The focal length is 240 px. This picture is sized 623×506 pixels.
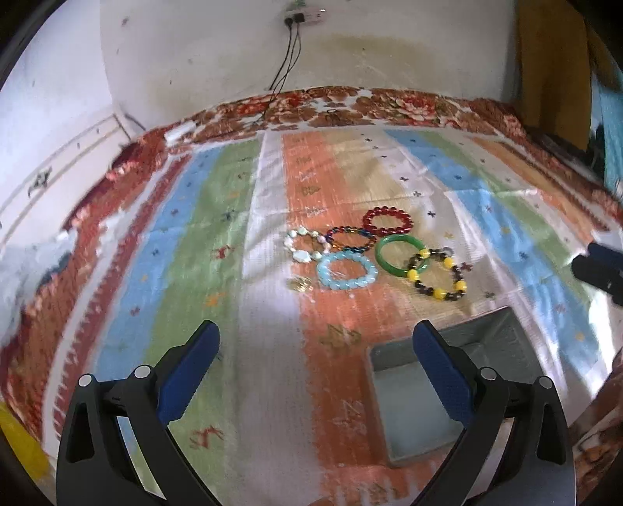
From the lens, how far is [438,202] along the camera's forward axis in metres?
0.38

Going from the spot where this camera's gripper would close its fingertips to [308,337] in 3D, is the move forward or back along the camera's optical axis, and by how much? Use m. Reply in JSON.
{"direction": "forward", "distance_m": 0.102}

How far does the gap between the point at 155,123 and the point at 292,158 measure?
91.5 centimetres

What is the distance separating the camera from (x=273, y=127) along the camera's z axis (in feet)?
2.39

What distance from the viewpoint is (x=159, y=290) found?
0.28m

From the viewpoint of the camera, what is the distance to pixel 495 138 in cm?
70.7

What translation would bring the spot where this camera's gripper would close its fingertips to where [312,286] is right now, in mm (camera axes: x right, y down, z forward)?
(-3, 0, 148)

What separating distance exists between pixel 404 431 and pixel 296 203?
0.36 meters

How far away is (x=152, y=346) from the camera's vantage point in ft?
0.73

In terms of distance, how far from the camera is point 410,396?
178 millimetres

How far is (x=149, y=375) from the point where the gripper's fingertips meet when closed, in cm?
9.1

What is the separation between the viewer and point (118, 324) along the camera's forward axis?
0.24 meters

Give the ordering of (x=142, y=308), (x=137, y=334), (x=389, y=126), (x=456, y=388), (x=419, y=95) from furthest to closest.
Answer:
(x=419, y=95) → (x=389, y=126) → (x=142, y=308) → (x=137, y=334) → (x=456, y=388)

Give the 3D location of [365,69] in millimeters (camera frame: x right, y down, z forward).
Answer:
(220, -825, 801)

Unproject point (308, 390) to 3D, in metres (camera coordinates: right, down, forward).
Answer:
(-0.007, 0.121, 0.193)

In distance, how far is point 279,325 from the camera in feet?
0.79

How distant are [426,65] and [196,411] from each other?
4.458 feet

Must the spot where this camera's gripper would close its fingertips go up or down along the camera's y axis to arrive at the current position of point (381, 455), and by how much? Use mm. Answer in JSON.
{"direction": "down", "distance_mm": 93}

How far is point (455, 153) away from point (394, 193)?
0.35 metres

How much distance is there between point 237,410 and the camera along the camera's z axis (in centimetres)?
17.7

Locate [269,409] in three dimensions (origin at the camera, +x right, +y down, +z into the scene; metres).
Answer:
(-0.041, 0.136, 0.179)

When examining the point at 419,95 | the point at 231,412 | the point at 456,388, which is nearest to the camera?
the point at 456,388

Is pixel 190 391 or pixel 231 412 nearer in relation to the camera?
pixel 190 391

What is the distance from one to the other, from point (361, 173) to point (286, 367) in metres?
0.40

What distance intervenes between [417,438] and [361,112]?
3.093 ft

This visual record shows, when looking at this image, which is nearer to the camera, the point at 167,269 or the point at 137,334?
the point at 137,334
